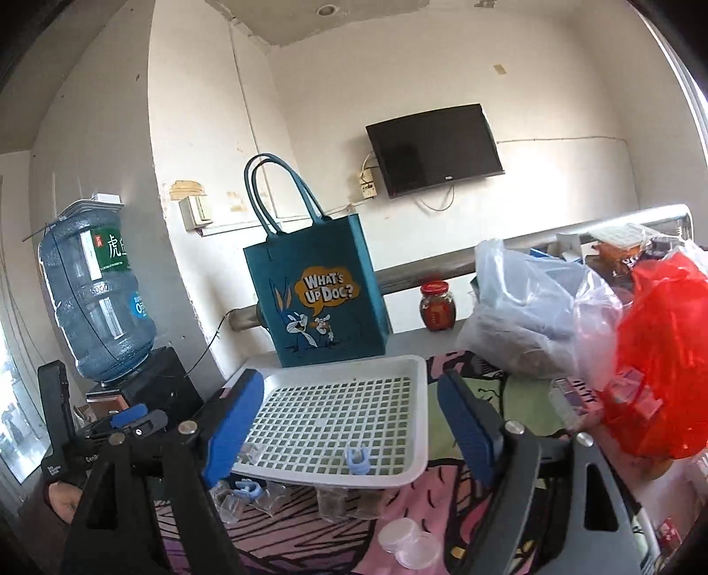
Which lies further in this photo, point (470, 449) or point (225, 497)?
point (225, 497)

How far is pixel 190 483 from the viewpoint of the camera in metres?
0.051

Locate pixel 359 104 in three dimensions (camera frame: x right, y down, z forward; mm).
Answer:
(54, -1218, 1385)

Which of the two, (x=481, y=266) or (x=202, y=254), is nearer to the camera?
(x=481, y=266)

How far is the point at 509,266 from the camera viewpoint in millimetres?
325

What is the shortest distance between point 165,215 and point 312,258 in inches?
15.48

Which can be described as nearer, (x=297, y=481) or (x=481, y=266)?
(x=297, y=481)

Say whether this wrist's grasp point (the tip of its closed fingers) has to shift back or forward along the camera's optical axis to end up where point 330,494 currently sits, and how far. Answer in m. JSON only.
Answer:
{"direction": "forward", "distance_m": 0.098}

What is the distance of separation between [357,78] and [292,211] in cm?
103.2

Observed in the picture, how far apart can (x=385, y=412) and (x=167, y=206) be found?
666mm

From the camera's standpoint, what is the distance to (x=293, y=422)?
393 mm

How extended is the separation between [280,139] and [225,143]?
64.8 centimetres

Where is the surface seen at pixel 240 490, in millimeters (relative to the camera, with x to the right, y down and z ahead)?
(-138, 240, 257)

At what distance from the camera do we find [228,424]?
0.082 meters

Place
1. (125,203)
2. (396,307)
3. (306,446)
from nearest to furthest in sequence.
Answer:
(306,446), (125,203), (396,307)

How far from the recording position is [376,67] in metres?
1.278

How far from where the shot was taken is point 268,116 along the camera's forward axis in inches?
48.43

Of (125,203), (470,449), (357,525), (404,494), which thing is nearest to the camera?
(470,449)

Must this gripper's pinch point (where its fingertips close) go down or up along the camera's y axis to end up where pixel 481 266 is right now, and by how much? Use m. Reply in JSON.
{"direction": "up", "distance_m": 0.087}

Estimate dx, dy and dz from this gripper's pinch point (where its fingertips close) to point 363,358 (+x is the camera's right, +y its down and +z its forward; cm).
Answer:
(2.7, 9.2, 44.4)

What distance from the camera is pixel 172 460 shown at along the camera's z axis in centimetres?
5.7

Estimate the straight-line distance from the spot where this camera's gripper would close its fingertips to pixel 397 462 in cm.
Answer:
21.3

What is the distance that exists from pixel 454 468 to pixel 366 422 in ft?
0.474

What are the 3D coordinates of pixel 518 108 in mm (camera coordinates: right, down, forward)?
(1098, -1241, 1187)

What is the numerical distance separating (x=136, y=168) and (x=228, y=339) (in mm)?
553

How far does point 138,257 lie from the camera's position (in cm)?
56.3

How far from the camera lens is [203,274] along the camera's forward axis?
0.644 m
